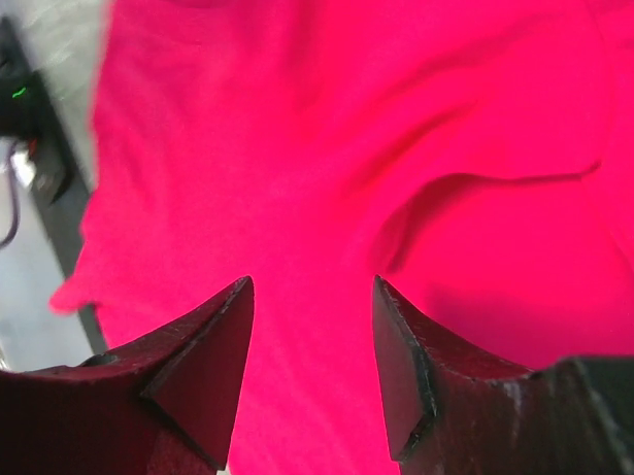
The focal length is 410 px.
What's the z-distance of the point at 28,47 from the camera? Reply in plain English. Close to 0.419 meters.
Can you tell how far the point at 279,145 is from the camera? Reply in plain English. Estimated at 0.215 meters.
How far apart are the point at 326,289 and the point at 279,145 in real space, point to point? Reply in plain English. Best guess: 0.080 meters.
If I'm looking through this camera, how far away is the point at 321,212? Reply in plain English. Roughly 0.208 meters.
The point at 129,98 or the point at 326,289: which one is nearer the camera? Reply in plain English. the point at 326,289
